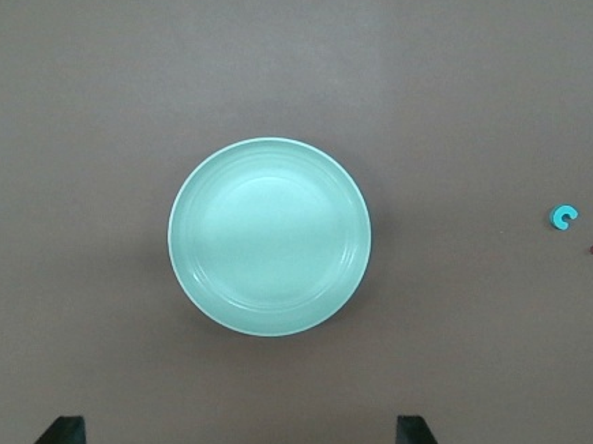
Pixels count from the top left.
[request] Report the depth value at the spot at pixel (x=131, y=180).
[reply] About 0.527 m
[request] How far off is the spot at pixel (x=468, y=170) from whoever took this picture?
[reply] About 0.543 m
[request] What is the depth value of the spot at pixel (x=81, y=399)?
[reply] About 0.561 m
